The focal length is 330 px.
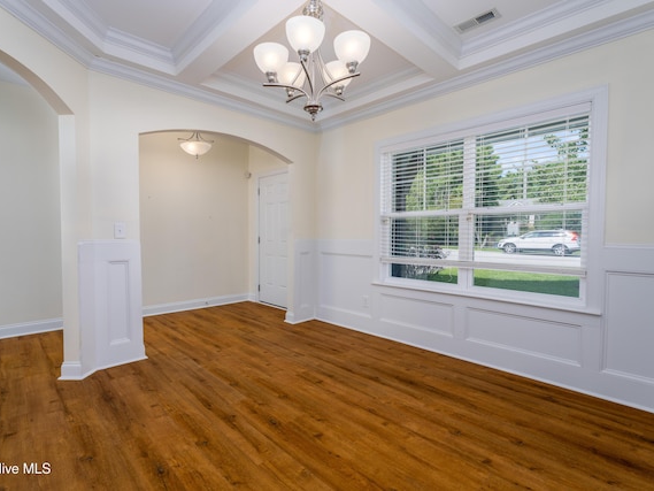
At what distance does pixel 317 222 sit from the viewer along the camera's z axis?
4.90m

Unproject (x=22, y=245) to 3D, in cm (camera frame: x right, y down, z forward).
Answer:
(-375, 0, 392)

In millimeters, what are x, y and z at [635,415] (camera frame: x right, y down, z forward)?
(2169, 1201, 2432)

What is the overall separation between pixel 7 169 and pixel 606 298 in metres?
6.24

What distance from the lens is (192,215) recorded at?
5.34 m

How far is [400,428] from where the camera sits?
2219 mm

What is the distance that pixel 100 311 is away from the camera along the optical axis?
2985 millimetres

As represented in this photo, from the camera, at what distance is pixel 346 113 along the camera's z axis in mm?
4295

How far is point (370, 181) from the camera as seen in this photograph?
4.23 m

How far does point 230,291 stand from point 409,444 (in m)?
4.43

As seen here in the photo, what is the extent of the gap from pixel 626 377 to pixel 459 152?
2.34m

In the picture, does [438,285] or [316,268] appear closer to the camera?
[438,285]

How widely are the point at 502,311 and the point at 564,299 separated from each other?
49cm

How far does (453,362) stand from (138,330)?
3.17 m

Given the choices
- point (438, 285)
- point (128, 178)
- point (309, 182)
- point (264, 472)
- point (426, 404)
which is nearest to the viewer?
point (264, 472)

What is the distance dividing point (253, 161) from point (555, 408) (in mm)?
5320

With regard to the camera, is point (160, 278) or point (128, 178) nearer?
point (128, 178)

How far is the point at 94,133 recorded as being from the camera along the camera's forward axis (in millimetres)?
2918

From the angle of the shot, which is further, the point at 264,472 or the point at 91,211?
the point at 91,211

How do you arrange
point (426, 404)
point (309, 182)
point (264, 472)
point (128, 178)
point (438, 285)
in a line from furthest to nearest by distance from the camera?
1. point (309, 182)
2. point (438, 285)
3. point (128, 178)
4. point (426, 404)
5. point (264, 472)

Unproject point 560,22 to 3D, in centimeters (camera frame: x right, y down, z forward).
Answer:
(182, -174, 267)

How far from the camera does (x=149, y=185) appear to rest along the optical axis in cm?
488

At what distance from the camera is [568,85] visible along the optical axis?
282cm
